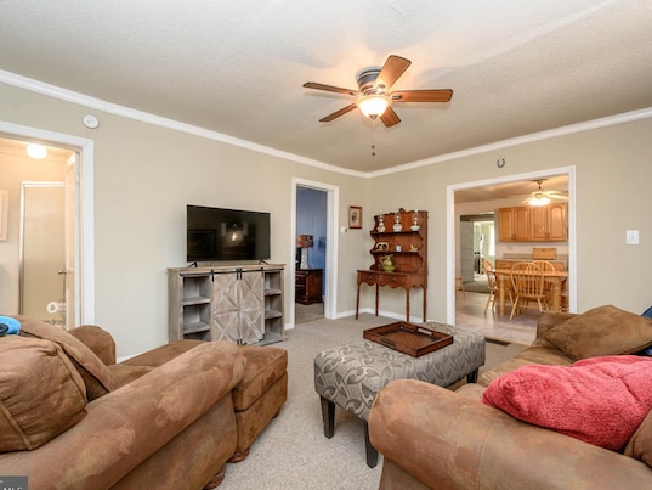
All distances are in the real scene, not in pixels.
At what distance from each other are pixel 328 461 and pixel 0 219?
15.3 feet

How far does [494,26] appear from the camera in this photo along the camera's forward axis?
70.4 inches

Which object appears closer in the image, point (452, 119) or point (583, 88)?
point (583, 88)

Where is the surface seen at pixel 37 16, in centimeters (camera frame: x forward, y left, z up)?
(180, 163, 129)

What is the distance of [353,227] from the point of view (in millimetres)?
5158

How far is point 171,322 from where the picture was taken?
3183 mm

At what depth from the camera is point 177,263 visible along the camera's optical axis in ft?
11.1

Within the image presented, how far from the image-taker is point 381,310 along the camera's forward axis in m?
5.17

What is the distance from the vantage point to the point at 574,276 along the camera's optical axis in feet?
10.6

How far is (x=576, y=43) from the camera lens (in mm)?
1919

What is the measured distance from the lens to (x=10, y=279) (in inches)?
154

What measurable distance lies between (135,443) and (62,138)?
2820 millimetres

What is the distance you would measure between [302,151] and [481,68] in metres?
2.43

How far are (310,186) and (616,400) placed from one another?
418 cm

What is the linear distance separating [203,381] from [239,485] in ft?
2.15

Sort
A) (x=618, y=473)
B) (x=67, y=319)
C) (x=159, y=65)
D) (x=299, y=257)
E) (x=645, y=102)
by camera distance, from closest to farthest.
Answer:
(x=618, y=473) < (x=159, y=65) < (x=645, y=102) < (x=67, y=319) < (x=299, y=257)

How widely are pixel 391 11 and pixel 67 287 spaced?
12.5 ft

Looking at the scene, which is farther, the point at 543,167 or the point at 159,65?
the point at 543,167

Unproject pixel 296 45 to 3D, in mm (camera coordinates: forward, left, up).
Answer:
(1997, 183, 1269)

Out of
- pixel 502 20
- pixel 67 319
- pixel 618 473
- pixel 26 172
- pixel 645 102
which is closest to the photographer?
pixel 618 473

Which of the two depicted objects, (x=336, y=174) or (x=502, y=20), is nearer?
(x=502, y=20)

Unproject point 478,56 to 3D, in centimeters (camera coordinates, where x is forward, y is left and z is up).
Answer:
(207, -103, 126)

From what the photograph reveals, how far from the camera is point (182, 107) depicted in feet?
9.66
